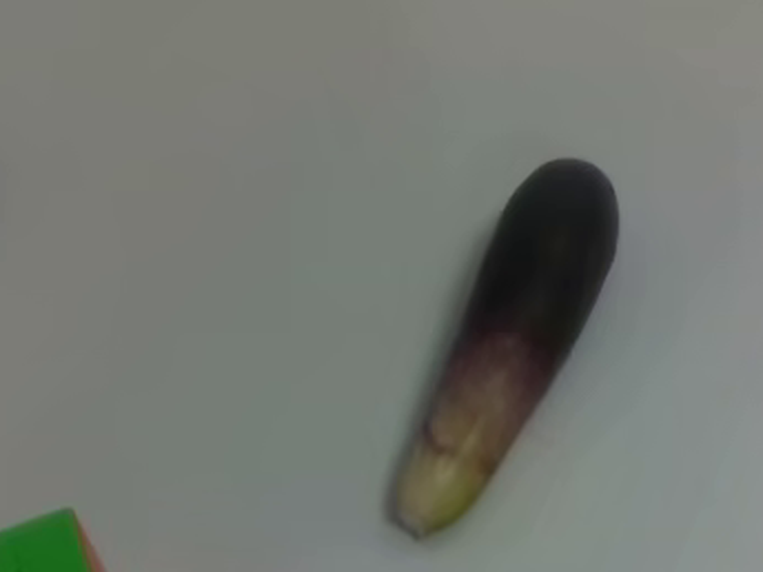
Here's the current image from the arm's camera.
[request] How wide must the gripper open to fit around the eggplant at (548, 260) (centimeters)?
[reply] Somewhere near 3.5 centimeters.
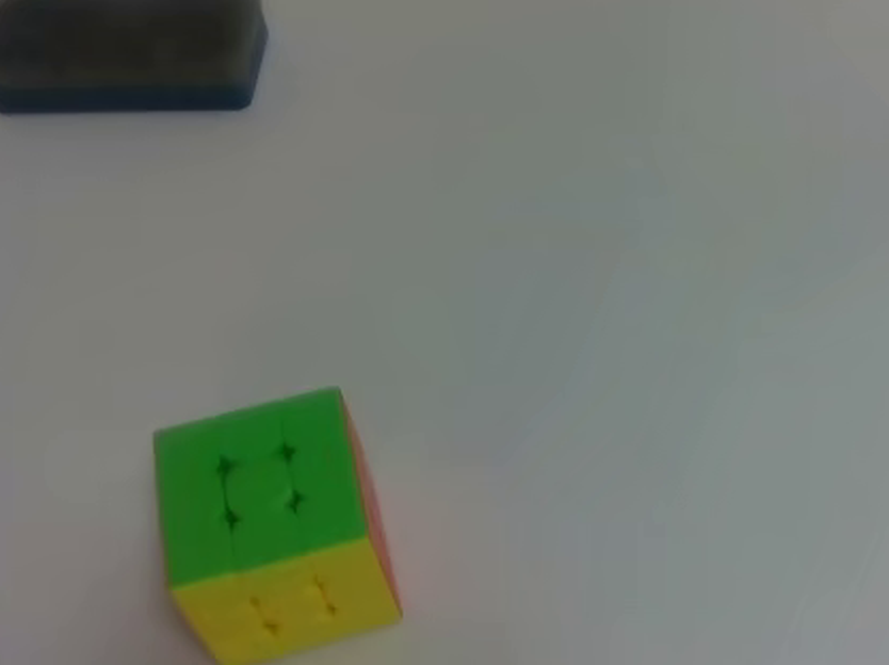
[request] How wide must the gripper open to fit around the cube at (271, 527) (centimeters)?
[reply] Somewhere near 5.5 centimeters.
